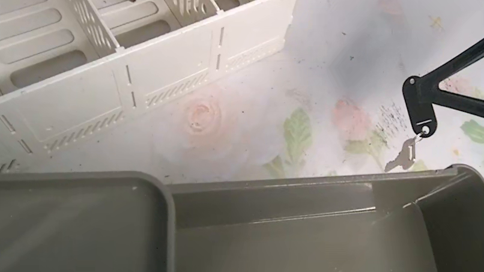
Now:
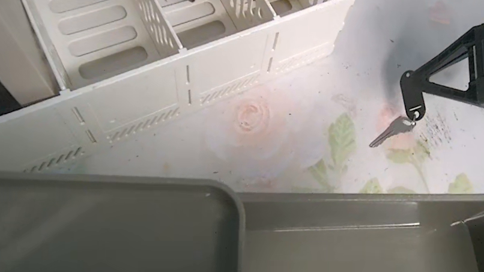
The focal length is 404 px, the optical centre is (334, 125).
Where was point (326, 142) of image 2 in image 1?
[281, 137]
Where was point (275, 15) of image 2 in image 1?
[218, 10]
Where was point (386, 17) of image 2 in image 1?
[337, 10]
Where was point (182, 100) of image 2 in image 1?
[126, 103]
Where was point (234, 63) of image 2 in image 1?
[179, 61]
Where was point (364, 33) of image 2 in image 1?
[315, 27]
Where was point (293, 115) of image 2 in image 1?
[246, 113]
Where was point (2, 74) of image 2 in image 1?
out of view
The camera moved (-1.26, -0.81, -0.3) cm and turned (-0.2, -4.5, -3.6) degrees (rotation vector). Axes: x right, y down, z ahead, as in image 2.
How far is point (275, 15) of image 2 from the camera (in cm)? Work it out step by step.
Same point in image 1: (218, 10)
Lens distortion: small, but non-square pixels can throw off triangulation
Estimated depth ~ 33.4 cm
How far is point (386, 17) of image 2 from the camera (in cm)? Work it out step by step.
Same point in image 1: (337, 10)
Lens distortion: small, but non-square pixels can throw off triangulation
Estimated depth ~ 48.5 cm
